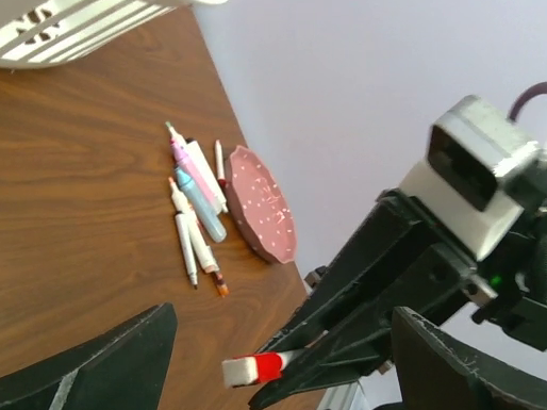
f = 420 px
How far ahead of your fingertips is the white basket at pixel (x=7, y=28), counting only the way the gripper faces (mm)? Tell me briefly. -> Roughly 192mm.
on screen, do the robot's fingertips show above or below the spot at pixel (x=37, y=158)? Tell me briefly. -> In the picture, the robot's fingertips are below the spot at pixel (x=37, y=158).
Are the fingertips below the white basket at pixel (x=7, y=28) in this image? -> Yes.
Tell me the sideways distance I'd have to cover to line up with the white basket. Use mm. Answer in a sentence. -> That's 174mm left.
